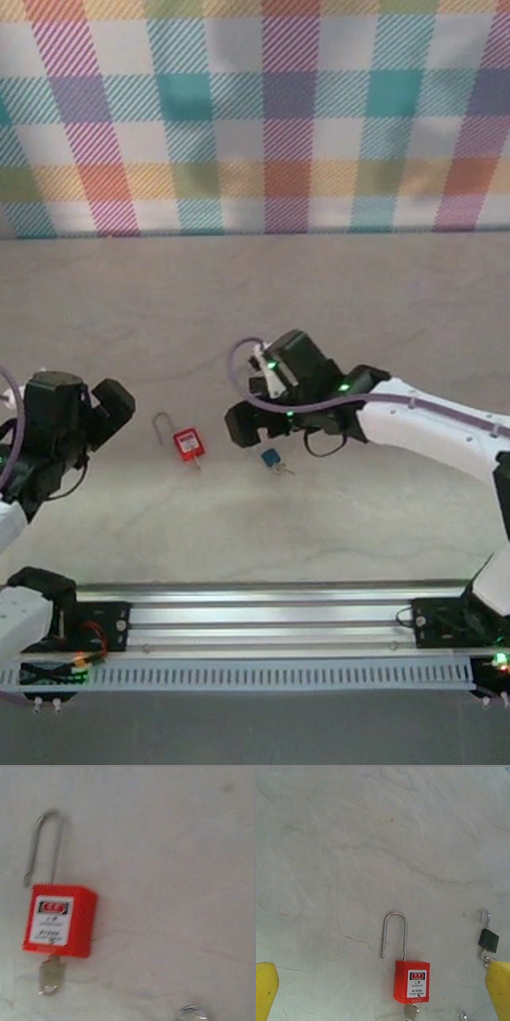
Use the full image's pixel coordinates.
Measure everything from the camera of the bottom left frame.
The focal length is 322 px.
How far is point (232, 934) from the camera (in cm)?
19.2
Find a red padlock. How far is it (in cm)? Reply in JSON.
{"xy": [59, 921], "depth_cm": 20.0}
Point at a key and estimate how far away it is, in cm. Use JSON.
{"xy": [51, 976], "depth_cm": 21.8}
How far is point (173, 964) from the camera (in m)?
0.199
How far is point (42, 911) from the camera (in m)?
0.205
